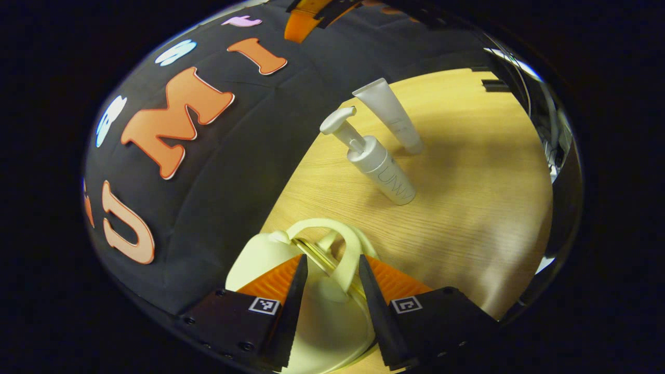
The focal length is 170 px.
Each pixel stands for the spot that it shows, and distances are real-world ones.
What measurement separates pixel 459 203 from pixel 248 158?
2.103ft

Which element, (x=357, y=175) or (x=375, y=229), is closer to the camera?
(x=375, y=229)

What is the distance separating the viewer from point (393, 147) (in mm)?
362

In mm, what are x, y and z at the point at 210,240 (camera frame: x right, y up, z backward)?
(-454, -212, -476)

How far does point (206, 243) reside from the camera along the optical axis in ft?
1.518

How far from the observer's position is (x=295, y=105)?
61.4 centimetres

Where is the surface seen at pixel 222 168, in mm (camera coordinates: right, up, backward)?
(-385, 90, -491)

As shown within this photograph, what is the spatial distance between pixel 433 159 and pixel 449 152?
0.126 feet

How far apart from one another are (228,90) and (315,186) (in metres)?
0.552

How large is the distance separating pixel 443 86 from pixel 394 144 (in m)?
0.336

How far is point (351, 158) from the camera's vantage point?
205mm

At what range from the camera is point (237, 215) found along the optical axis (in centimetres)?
55.6

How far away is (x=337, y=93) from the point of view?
2.245ft

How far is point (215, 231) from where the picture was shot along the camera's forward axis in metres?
0.492

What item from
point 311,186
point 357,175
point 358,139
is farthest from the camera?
point 311,186

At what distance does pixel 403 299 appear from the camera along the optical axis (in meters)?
0.063

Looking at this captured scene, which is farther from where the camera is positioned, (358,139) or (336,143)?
(336,143)

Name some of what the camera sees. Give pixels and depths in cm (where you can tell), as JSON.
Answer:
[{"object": "wooden table", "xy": [467, 208], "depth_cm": 18.2}, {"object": "cream suitcase", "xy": [317, 322]}, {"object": "tube", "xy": [389, 111], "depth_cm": 23.9}, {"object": "pump bottle", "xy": [382, 171], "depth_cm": 20.8}]
